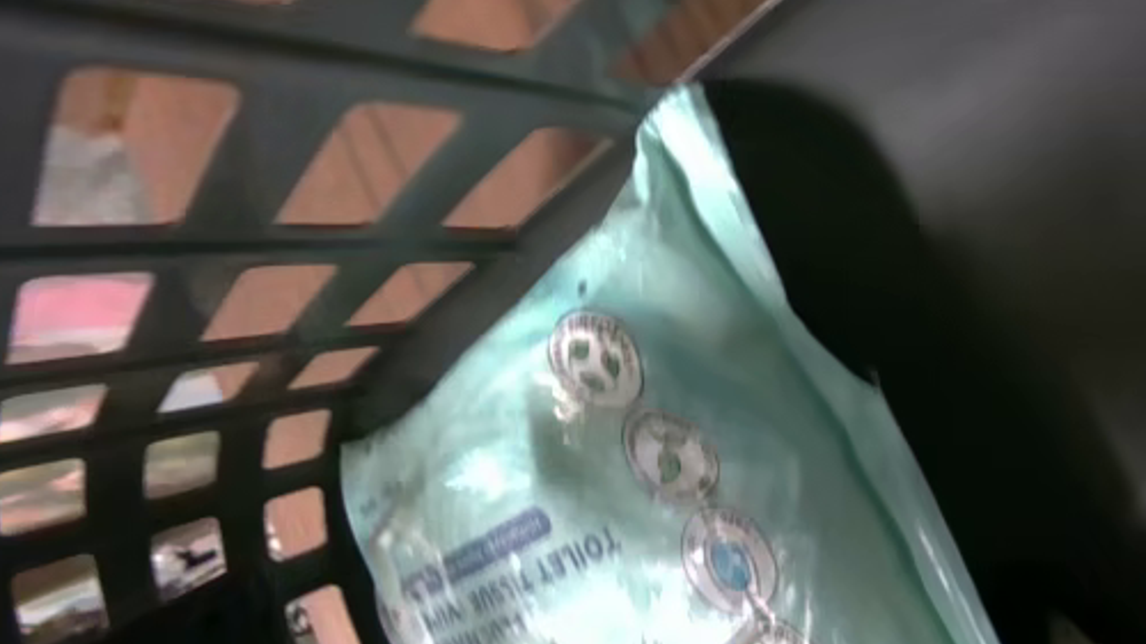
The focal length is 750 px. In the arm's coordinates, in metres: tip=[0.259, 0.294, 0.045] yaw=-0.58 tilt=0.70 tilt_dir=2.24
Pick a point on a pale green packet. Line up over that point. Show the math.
Pale green packet: pixel (663, 560)
Spot straight below the gripper: (642, 594)
Offset right in the image ≈ 0.003 m
Offset up in the image ≈ 0.005 m
Image right, in the arm's axes = (cos(yaw), sin(yaw)) = (cos(-0.58), sin(-0.58)) = (0.836, -0.548)
Image up, in the arm's axes = (-sin(yaw), cos(yaw)) = (0.548, 0.836)
Move = offset right × image right + offset up × image up = 0.003 × (0.836, -0.548) + 0.005 × (0.548, 0.836) = (0.005, 0.003) m
New position = tip + move = (0.259, 0.294) + (0.005, 0.003) = (0.264, 0.297) m
Length of the move = √(0.005² + 0.003²) = 0.006 m
Lined up before the move (within 0.02 m)? 0.006 < 0.02, so yes
